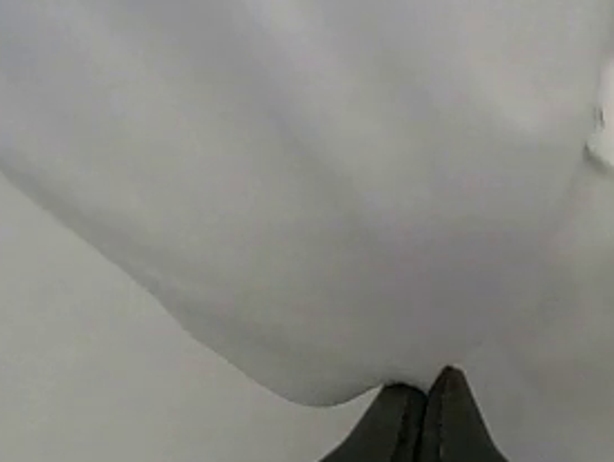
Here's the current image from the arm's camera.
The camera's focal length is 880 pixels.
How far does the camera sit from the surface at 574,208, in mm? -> 196 millimeters.
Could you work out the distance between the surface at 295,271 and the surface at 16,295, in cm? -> 6.2 centimeters.
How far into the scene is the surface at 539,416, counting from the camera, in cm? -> 20.0 centimeters.
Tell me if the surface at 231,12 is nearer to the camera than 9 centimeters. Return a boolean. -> False
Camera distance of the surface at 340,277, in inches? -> 7.9 inches.
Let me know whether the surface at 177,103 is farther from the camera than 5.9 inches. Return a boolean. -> True
